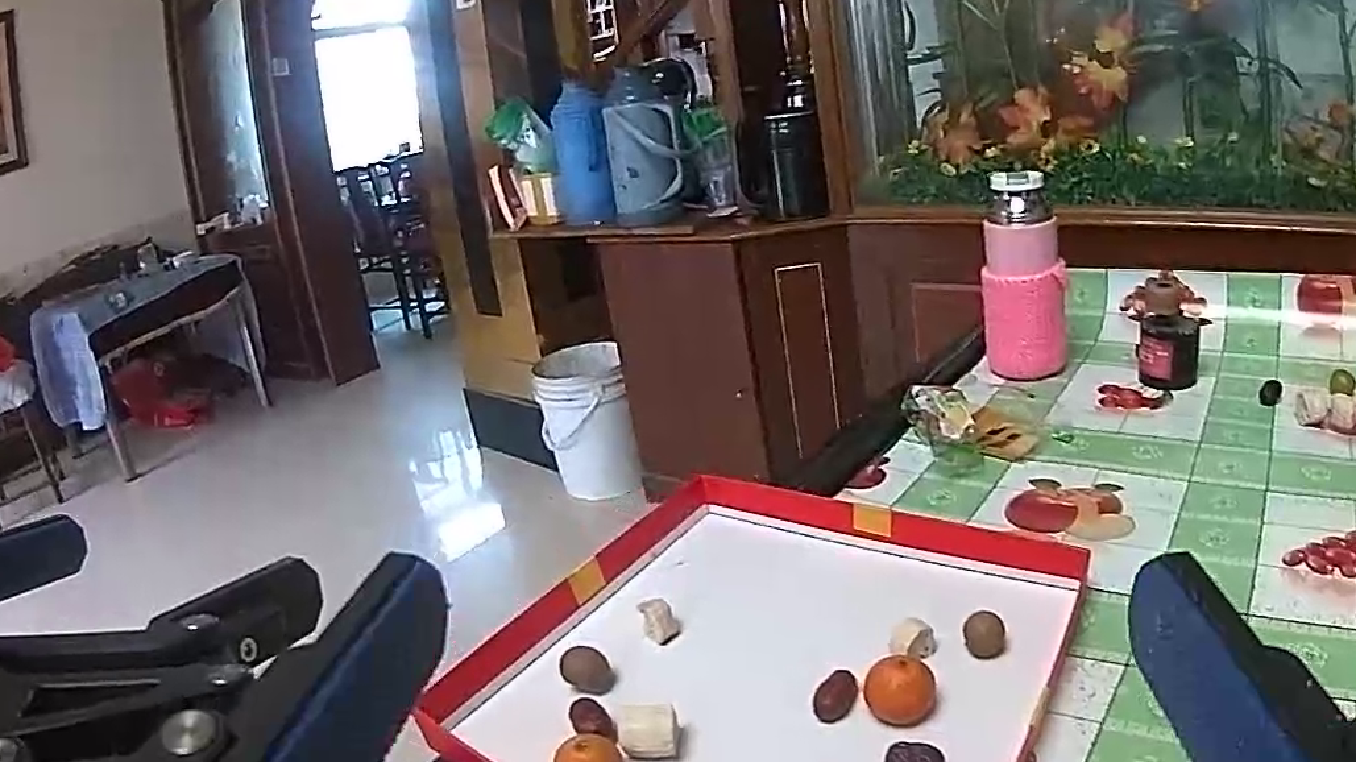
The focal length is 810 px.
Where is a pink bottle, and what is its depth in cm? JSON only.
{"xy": [1025, 292], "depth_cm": 69.5}
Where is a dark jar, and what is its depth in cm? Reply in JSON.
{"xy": [1174, 347], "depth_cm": 64.6}
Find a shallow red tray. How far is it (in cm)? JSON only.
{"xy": [898, 520], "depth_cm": 47.0}
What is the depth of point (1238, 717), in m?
0.073
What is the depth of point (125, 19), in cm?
337.5
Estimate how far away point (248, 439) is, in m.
2.835
